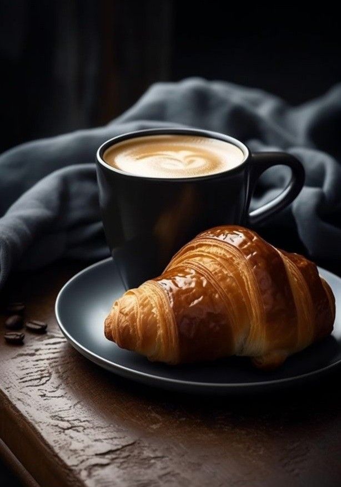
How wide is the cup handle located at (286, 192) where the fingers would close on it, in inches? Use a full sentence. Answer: Side to side, the width of the cup handle located at (286, 192) is about 1.3in.
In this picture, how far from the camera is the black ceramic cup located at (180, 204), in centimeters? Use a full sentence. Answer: The black ceramic cup located at (180, 204) sits 63.3cm from the camera.
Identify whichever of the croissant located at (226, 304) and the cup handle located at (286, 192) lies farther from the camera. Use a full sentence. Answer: As for the croissant located at (226, 304) and the cup handle located at (286, 192), the farther away is the cup handle.
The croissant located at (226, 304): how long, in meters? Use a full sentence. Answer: The estimate for the length of the croissant located at (226, 304) is 0.122m.
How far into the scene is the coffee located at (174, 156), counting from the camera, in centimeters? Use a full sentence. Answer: The coffee located at (174, 156) appears at a camera distance of 68.3cm.
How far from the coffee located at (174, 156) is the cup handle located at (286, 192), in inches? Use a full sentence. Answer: The distance of the cup handle located at (286, 192) from the coffee located at (174, 156) is about 3.0in.
